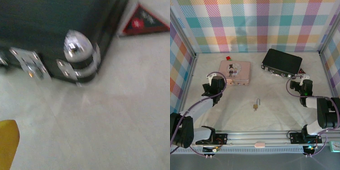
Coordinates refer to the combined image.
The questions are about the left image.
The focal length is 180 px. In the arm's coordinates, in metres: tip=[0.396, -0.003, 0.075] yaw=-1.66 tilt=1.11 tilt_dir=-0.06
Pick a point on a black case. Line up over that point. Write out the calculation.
Black case: at (42, 2)
Going straight down, the gripper lands at: (111, 152)
Gap right in the picture ≈ -0.052 m
Gap up in the picture ≈ 0.104 m
Picture right, in the arm's axes = (cos(yaw), sin(yaw)) = (cos(-1.66), sin(-1.66)) = (-0.089, -0.996)
Picture up, in the arm's axes = (-sin(yaw), cos(yaw)) = (0.996, -0.089)
Move = gap right × picture right + gap up × picture up = -0.052 × (-0.089, -0.996) + 0.104 × (0.996, -0.089) = (0.108, 0.043) m
Target = tip + move = (0.396, -0.003) + (0.108, 0.043) = (0.504, 0.040) m
Distance to move = √(0.108² + 0.043²) = 0.116 m
Already lined up (within 0.02 m)? 0.116 ≥ 0.02, so no
